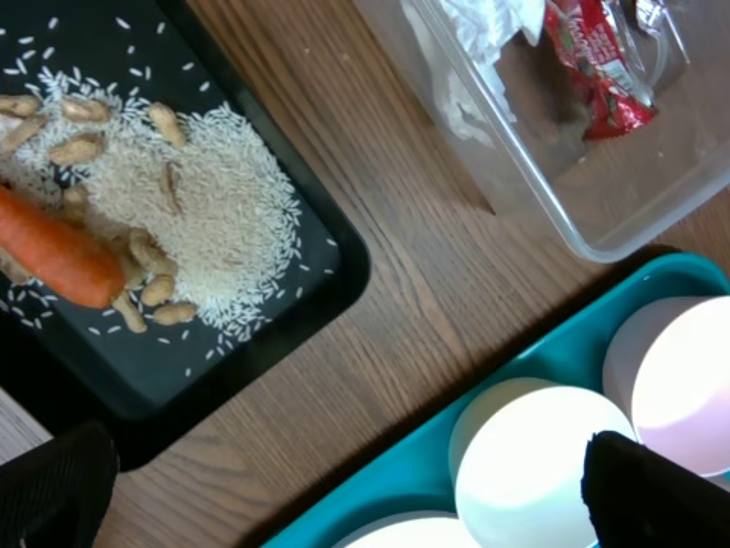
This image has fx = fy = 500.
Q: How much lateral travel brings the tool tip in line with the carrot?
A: 5.7 in left
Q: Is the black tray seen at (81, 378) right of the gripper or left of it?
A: left
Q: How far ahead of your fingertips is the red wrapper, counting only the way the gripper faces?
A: 8.4 in
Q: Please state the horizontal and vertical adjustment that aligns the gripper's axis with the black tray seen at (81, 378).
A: 6.1 in left and 4.2 in down
